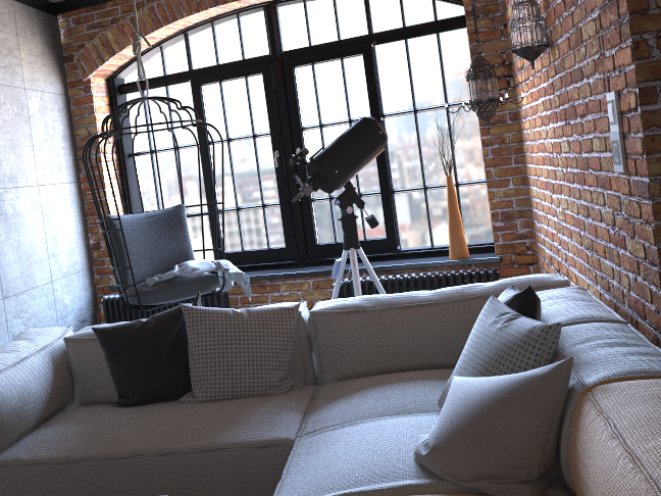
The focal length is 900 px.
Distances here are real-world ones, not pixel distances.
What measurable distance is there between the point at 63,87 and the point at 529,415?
5.39 m

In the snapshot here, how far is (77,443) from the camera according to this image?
123 inches

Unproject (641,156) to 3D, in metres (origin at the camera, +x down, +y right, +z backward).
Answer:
(-0.27, 0.90, -2.71)

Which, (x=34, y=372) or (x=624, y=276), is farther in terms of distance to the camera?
(x=34, y=372)

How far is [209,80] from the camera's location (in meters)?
6.62

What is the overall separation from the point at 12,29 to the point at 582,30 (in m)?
4.10

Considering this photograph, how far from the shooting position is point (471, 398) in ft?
7.88

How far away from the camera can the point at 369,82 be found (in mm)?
6146

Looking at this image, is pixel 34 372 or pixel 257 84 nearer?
pixel 34 372

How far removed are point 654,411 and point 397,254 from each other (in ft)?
14.1

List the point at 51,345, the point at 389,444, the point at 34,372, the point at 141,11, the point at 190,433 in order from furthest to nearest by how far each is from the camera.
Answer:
1. the point at 141,11
2. the point at 51,345
3. the point at 34,372
4. the point at 190,433
5. the point at 389,444

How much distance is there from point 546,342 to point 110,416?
1669mm

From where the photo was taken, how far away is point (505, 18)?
18.0 ft

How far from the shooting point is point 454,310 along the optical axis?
3571 mm

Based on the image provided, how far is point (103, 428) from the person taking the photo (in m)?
3.23

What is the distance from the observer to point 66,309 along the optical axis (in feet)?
20.8

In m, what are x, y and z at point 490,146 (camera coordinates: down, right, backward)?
(-0.63, 0.98, -5.64)

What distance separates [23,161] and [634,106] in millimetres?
4336

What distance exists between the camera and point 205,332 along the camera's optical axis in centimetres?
345

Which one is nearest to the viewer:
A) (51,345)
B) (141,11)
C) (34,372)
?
(34,372)

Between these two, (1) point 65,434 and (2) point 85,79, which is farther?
(2) point 85,79

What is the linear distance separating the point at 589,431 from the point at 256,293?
453 centimetres

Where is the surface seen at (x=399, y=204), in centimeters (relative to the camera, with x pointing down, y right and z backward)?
(-212, 332, -4429)
